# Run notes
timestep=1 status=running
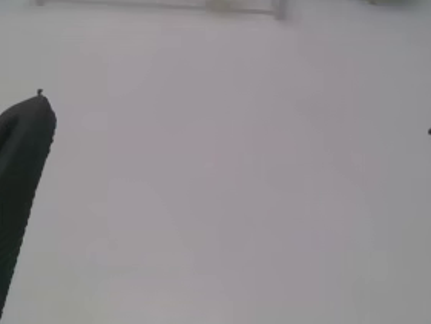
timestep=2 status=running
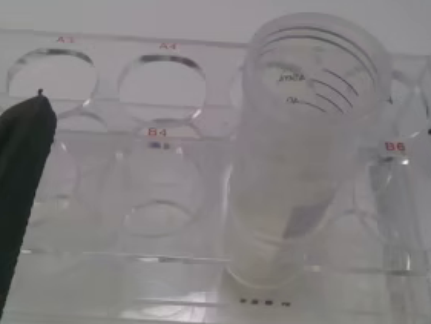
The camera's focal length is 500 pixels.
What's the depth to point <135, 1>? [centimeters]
~27.6cm
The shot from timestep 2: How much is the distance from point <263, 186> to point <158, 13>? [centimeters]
~17.1cm
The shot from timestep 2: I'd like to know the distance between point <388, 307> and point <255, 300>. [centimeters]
~5.3cm
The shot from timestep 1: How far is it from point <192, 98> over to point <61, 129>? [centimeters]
~9.8cm
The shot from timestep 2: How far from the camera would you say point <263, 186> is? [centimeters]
~13.4cm
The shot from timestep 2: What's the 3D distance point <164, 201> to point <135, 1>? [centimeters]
~13.1cm
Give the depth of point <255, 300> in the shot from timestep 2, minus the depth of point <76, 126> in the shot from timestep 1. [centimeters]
-14.6cm
